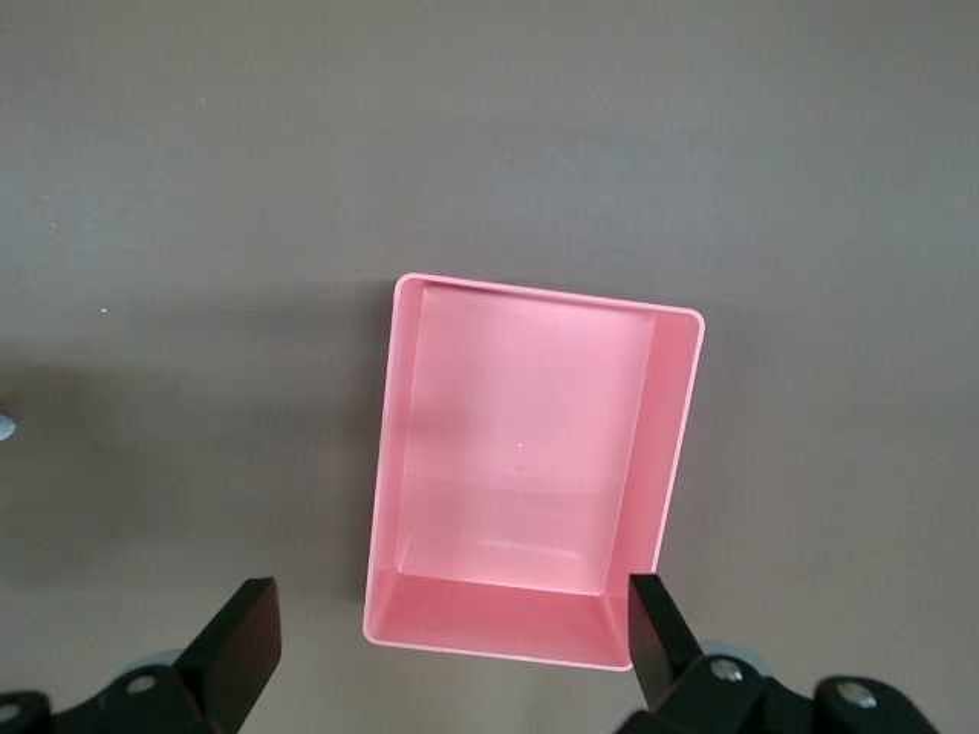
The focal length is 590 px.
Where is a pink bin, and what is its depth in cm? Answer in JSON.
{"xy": [536, 404], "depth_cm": 56.7}
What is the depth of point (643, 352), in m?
0.557
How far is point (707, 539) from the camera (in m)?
0.596
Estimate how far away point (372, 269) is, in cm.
54.3
